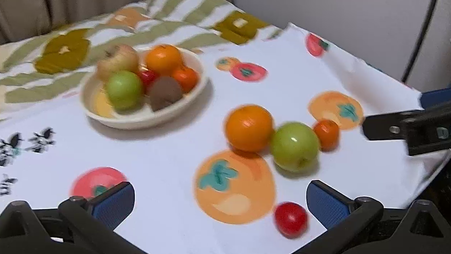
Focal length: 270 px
From the middle of the image, which direction, right or left, should a sideways sweep go so that it meets the plate at 92,95 on its way to the border?

left

Suppose you tipped the photo onto its side so its top edge faced right. Which of the small red fruit at 291,218 or the tangerine at 249,128 would sit nearer the right edge?

the tangerine

Suppose a robot drags the plate at 92,95 a little to the left. Relative to the image, is that away from the centre or toward the centre?

away from the centre

